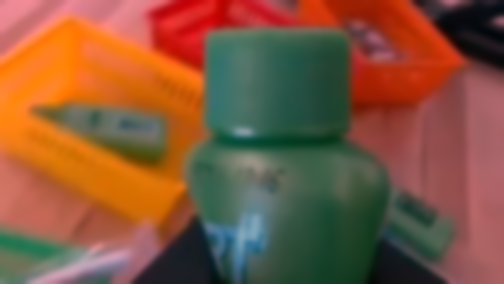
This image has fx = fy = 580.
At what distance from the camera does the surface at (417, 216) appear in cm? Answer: roughly 42.5 centimetres
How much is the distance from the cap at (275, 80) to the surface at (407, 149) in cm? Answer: roughly 46.2 centimetres
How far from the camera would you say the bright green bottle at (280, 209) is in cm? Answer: roughly 7.5 centimetres
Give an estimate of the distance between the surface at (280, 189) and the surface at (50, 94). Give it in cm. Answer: roughly 39.8 centimetres
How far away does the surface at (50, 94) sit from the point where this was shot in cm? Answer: roughly 43.8 centimetres
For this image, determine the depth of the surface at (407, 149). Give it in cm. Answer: roughly 52.0 centimetres
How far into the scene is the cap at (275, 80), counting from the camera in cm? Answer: roughly 7.8 centimetres
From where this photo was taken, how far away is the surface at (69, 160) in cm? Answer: roughly 36.3 centimetres
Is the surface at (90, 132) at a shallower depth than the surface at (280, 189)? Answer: no
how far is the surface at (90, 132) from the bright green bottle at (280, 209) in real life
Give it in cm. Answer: roughly 33.6 centimetres
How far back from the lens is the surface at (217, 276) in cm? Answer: roughly 8.4 centimetres
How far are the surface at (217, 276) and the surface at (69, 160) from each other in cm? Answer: roughly 30.1 centimetres
